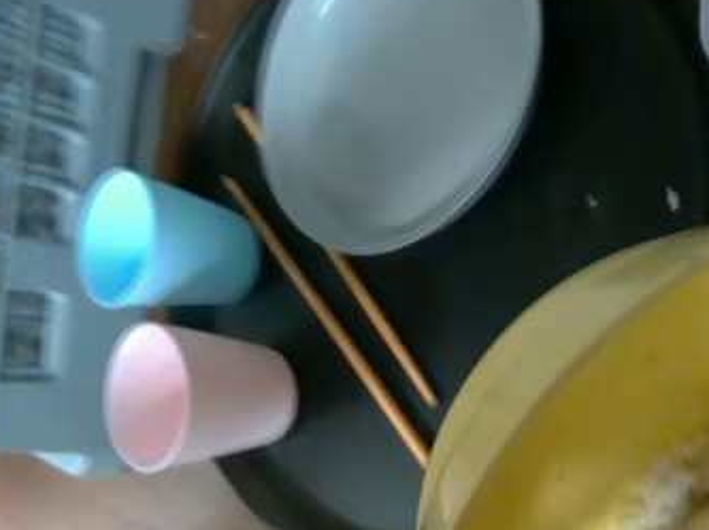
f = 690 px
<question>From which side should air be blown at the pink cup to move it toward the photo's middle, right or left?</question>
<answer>left</answer>
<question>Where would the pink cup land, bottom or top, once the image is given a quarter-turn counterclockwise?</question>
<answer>bottom</answer>
